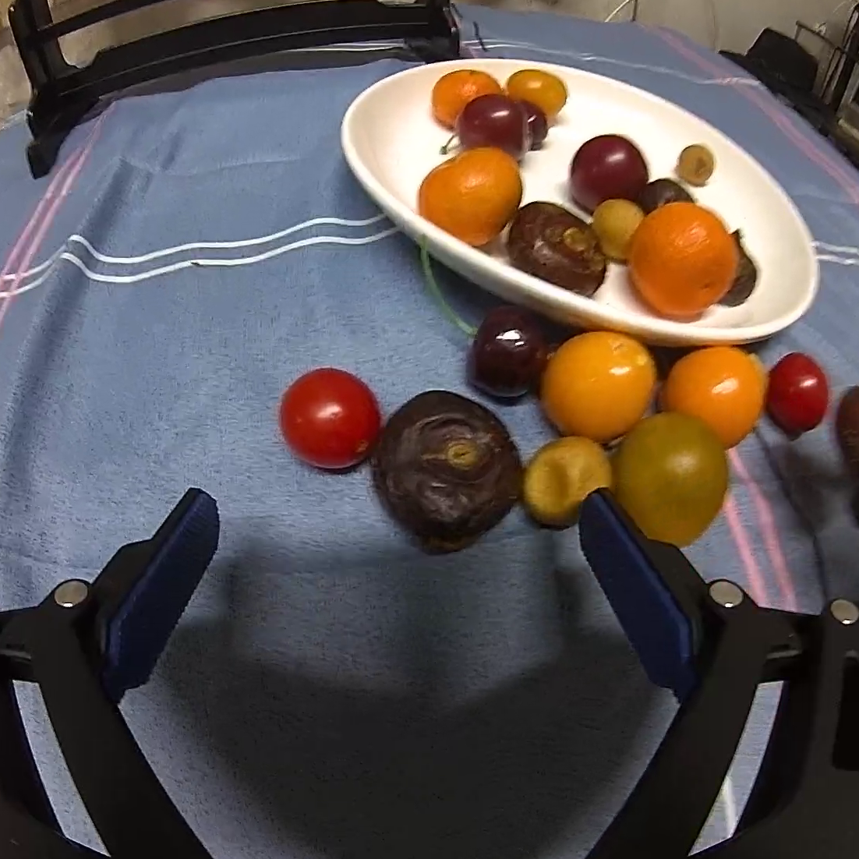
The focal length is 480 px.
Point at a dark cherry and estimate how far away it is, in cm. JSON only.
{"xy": [509, 355], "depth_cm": 14.3}
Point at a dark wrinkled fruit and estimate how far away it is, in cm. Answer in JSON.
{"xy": [448, 471], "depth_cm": 12.3}
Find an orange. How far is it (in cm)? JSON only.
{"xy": [599, 379], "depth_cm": 12.9}
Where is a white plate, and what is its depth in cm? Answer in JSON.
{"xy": [392, 136], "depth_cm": 23.4}
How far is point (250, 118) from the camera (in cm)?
28.7
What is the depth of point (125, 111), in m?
0.30
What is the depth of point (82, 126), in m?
0.31
